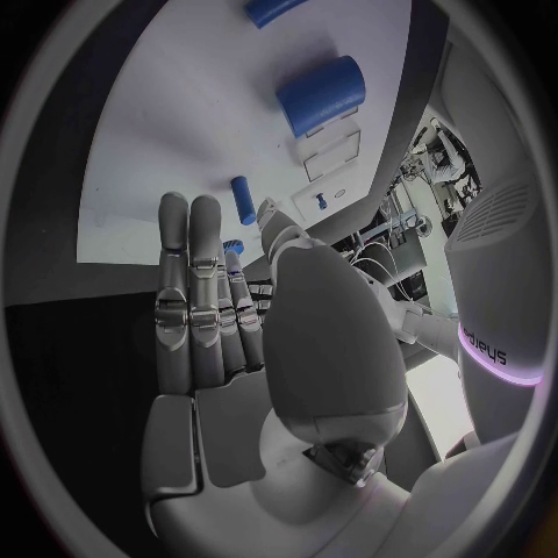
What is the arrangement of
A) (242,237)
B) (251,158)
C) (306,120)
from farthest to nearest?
1. (242,237)
2. (251,158)
3. (306,120)

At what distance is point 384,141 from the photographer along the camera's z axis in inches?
6.19

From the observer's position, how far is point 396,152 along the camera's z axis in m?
0.194

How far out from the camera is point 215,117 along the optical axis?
0.086 metres

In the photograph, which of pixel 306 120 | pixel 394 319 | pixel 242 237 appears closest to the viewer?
pixel 306 120

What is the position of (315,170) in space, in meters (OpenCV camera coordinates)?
(0.045, -0.096, 0.155)

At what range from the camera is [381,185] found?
0.300 meters

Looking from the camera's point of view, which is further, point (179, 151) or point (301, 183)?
point (301, 183)

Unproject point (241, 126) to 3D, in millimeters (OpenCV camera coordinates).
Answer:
(-27, -97, 101)

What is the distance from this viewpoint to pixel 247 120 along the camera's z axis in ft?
0.322

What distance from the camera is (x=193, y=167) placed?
0.113 m

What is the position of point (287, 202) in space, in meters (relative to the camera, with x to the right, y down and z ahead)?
(0.019, -0.095, 0.233)

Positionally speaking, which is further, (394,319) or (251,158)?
(394,319)

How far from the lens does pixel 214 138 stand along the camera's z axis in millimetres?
100

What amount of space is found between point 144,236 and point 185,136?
0.404 feet

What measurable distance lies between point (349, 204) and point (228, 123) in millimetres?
314

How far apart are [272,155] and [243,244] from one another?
0.603 feet

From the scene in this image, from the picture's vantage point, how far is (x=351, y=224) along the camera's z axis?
524 millimetres

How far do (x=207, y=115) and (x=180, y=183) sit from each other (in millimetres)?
58

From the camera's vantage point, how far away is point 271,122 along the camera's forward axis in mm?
108

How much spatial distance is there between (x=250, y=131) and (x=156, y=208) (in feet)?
0.359

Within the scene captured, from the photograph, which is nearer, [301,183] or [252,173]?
[252,173]

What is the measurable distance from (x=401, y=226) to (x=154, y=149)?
73.23 inches
